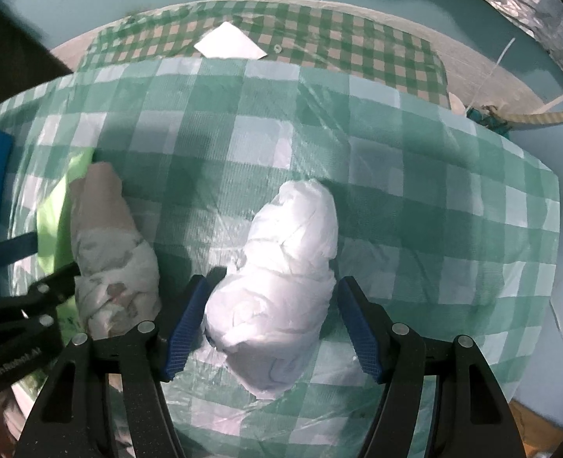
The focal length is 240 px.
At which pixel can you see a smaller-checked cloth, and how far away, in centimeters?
(359, 32), 45.7 centimeters

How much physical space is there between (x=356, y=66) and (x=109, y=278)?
0.627 meters

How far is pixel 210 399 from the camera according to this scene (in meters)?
0.119

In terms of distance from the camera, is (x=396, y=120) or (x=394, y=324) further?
(x=396, y=120)

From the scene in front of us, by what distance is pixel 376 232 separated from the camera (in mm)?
125

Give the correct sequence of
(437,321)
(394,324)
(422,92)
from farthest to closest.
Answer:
(422,92) > (437,321) > (394,324)

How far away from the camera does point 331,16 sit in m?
0.449

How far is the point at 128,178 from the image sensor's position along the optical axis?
126 mm

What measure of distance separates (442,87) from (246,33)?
52.3 cm

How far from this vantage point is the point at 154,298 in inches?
4.04

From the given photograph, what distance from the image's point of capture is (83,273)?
8.1cm

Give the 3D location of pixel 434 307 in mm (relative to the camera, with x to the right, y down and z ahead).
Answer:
(94, 49, 122)

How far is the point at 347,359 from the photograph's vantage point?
12.1 cm

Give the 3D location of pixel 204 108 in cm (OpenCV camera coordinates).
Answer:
(-4.6, -7.3, 12.8)

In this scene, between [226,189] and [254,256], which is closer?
[254,256]

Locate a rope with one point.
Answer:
[548, 116]

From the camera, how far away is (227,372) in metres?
0.121

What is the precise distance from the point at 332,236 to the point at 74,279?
11.9cm
